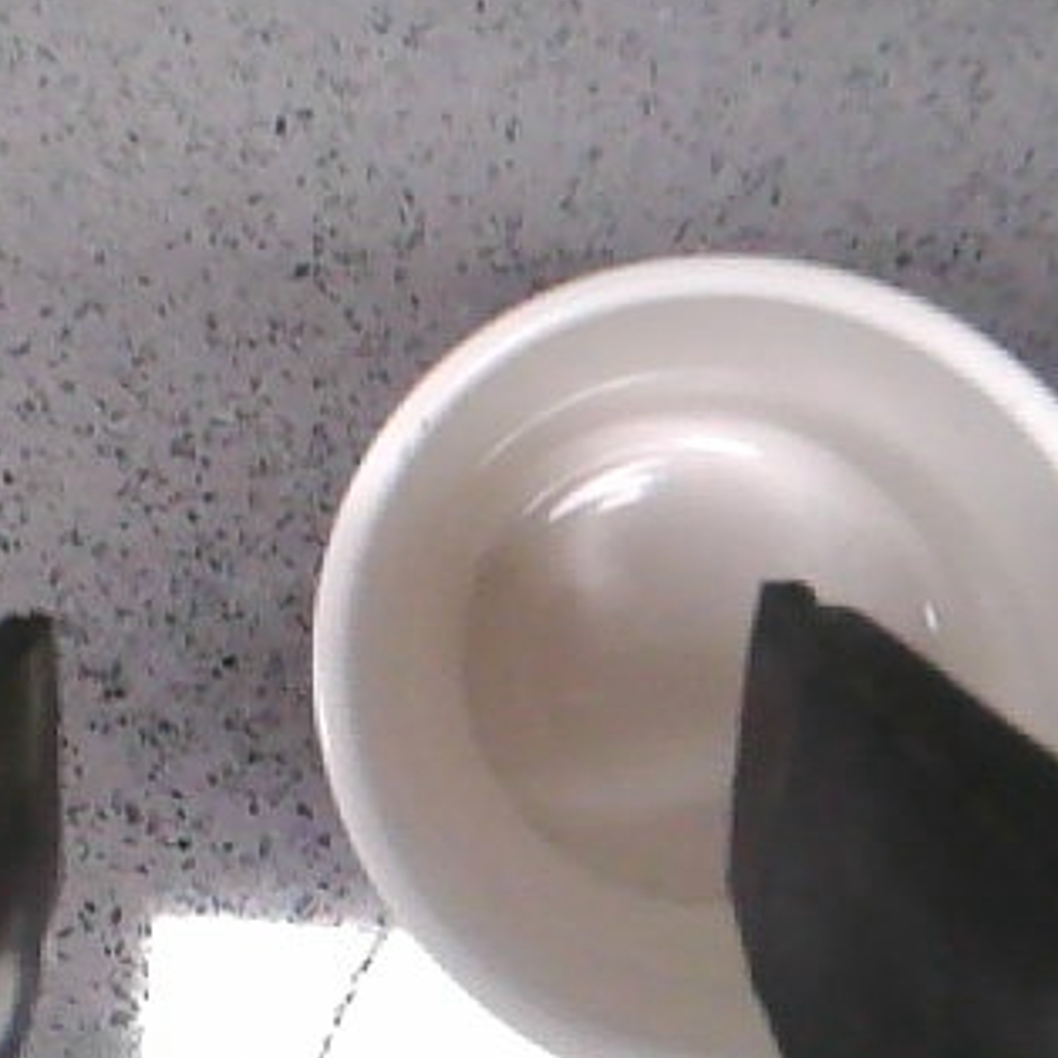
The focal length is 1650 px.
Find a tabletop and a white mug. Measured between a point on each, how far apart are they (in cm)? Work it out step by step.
Tabletop: pixel (291, 999), depth ~ 26.4 cm
White mug: pixel (658, 618), depth ~ 26.7 cm
Gap in the image plane ~ 8.4 cm
Depth gap = 26.7 - 26.4 = 0.3 cm
Straight-line distance = sqrt(gap in the image plane**2 + depth gap**2) = sqrt(8.4**2 + 0.3**2) = 8.4 cm
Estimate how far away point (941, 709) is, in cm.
9.7
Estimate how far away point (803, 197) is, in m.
0.282
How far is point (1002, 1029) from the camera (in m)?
0.082
